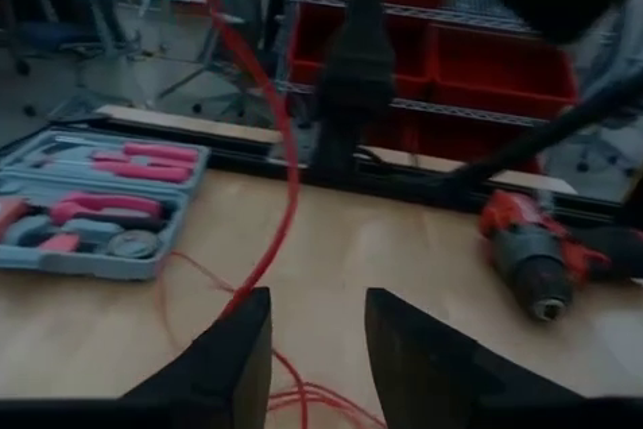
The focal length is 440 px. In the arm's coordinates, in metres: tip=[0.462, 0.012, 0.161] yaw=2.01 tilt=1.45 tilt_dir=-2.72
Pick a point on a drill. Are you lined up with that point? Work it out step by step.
Drill: pixel (546, 255)
Spot straight below the gripper: below the image
Offset right in the image ≈ 0.229 m
Offset up in the image ≈ 0.232 m
Image right, in the arm's axes = (cos(yaw), sin(yaw)) = (cos(2.01), sin(2.01)) = (-0.425, 0.905)
Image up, in the arm's axes = (-sin(yaw), cos(yaw)) = (-0.905, -0.425)
Move = offset right × image right + offset up × image up = 0.229 × (-0.425, 0.905) + 0.232 × (-0.905, -0.425) = (-0.307, 0.109) m
Target = tip + move = (0.462, 0.012) + (-0.307, 0.109) = (0.155, 0.121) m
Distance to move = √((-0.307)² + 0.109²) = 0.326 m
Lined up (within 0.02 m)? 0.326 ≥ 0.02, so no
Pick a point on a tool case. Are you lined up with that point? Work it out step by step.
Tool case: pixel (61, 221)
Spot straight below the gripper: below the image
Offset right in the image ≈ -0.189 m
Offset up in the image ≈ 0.258 m
Image right, in the arm's axes = (cos(yaw), sin(yaw)) = (cos(2.01), sin(2.01)) = (-0.425, 0.905)
Image up, in the arm's axes = (-sin(yaw), cos(yaw)) = (-0.905, -0.425)
Move = offset right × image right + offset up × image up = -0.189 × (-0.425, 0.905) + 0.258 × (-0.905, -0.425) = (-0.153, -0.281) m
Target = tip + move = (0.462, 0.012) + (-0.153, -0.281) = (0.309, -0.269) m
Distance to move = √((-0.153)² + (-0.281)²) = 0.320 m
Lined up (within 0.02 m)? 0.320 ≥ 0.02, so no
